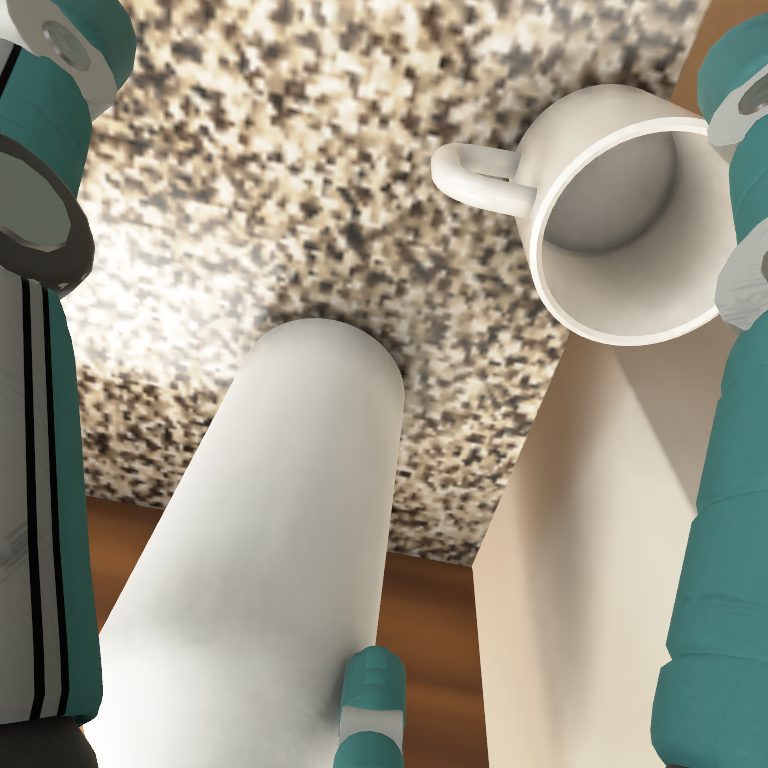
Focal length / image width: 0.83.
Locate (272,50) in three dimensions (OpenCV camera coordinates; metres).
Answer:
(-0.046, -0.139, 0.267)

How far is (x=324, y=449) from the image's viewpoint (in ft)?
0.81

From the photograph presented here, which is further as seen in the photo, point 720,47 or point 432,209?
point 432,209

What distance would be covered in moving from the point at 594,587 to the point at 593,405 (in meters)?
0.11

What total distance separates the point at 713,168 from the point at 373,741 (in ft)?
0.74

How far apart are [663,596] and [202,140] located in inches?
11.52

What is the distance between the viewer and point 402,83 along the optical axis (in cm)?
27.2

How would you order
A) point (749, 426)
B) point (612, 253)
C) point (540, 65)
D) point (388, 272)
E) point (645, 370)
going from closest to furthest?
point (749, 426) < point (540, 65) < point (612, 253) < point (388, 272) < point (645, 370)

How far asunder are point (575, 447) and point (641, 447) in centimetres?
9.0

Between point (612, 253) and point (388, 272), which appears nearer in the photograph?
point (612, 253)

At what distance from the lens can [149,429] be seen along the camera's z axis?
1.248ft

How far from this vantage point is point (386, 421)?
29.4 cm

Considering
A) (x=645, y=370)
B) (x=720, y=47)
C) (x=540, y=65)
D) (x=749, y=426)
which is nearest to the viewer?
(x=749, y=426)

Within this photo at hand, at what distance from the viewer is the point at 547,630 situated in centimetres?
41.2

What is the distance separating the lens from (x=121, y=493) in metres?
0.41

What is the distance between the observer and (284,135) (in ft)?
0.94

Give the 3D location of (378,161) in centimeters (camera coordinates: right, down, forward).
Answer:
(-0.2, -10.0, 29.0)

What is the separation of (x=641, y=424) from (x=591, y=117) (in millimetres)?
179

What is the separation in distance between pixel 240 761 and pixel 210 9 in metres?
0.27

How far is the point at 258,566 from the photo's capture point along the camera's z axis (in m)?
0.20

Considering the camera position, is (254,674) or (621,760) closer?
(254,674)

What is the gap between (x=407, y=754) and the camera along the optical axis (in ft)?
1.05

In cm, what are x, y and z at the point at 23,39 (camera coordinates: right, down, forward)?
(-4.2, -4.0, 7.5)
